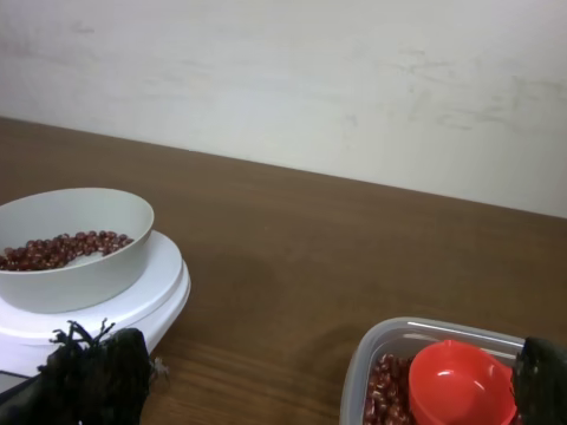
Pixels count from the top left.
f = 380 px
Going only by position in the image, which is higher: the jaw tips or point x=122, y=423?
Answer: the jaw tips
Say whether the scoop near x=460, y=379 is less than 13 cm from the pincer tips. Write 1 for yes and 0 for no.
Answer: 0
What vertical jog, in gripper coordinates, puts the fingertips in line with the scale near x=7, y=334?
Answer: down 11.2 cm
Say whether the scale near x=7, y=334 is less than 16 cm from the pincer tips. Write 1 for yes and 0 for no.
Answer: 0
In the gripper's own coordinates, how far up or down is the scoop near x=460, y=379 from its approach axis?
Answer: down 11.9 cm
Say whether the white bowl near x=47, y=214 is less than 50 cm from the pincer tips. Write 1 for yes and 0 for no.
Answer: 1
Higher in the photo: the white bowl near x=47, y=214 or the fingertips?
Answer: the white bowl near x=47, y=214
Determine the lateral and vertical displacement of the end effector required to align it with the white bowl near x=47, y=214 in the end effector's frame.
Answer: left 24.5 cm, then down 6.4 cm
